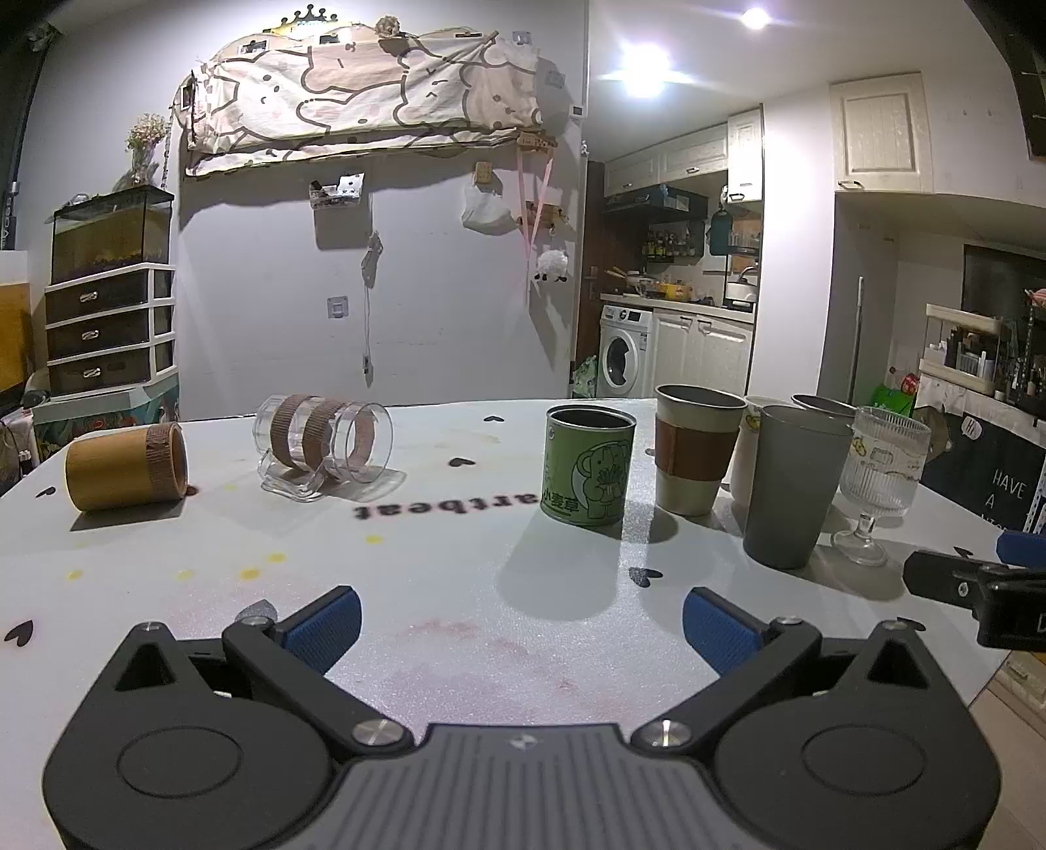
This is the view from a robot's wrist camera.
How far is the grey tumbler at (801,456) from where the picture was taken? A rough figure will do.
Roughly 29 centimeters.
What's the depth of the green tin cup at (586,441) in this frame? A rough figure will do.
36 centimeters, roughly.
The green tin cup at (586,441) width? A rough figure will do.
About 7 centimeters across.
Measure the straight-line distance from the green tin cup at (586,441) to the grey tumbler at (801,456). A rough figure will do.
Looks like 16 centimeters.
